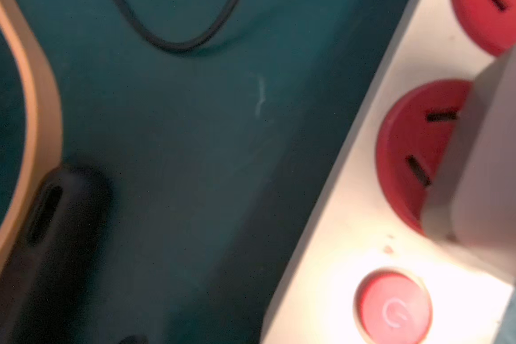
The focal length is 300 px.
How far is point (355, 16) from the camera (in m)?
0.11
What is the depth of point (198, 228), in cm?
10.8
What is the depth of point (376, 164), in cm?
7.3
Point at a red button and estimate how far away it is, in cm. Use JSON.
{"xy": [393, 307], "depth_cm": 6.7}
